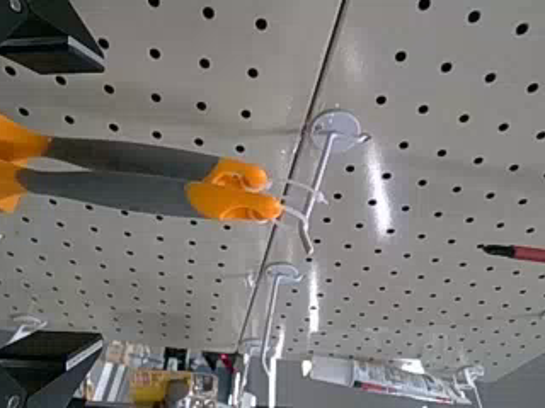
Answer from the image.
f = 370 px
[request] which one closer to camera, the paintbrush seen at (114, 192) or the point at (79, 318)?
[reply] The paintbrush seen at (114, 192) is nearer the lens.
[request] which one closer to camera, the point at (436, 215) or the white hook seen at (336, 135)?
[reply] The white hook seen at (336, 135) is nearer the lens.
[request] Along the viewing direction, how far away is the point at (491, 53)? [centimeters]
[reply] About 20.9 centimeters from the camera.
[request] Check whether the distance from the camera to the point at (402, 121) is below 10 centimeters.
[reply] nope
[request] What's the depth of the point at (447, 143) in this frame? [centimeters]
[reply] 25.4 centimeters.
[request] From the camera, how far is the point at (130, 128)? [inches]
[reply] Roughly 10.0 inches.
